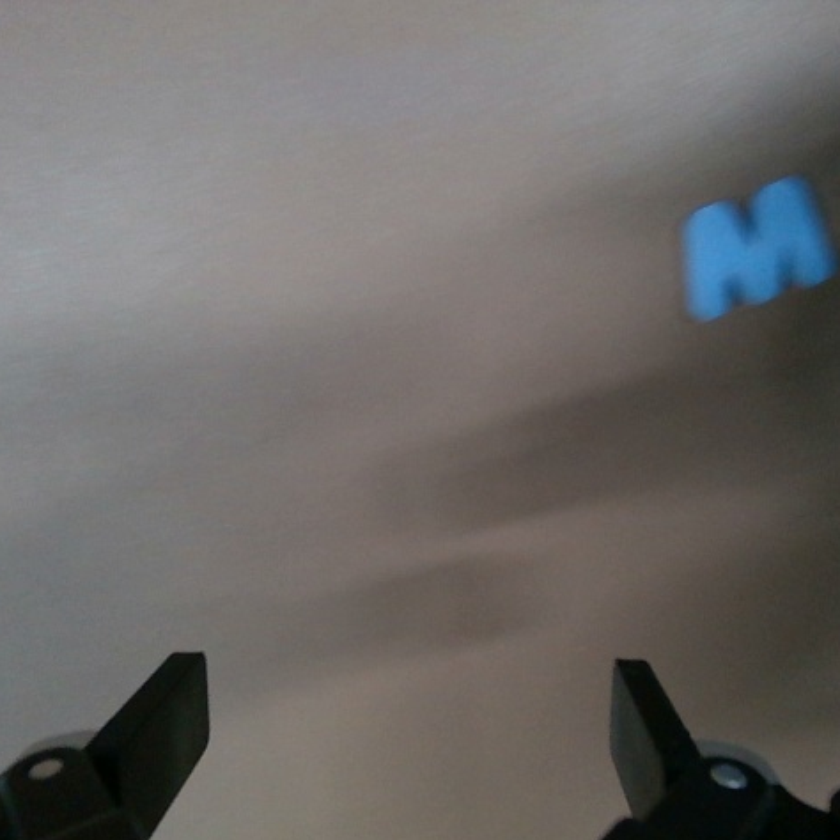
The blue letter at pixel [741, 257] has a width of 28 millimetres.
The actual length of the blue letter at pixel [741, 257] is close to 42 millimetres.
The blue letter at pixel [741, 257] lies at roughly 193 millimetres from the camera.
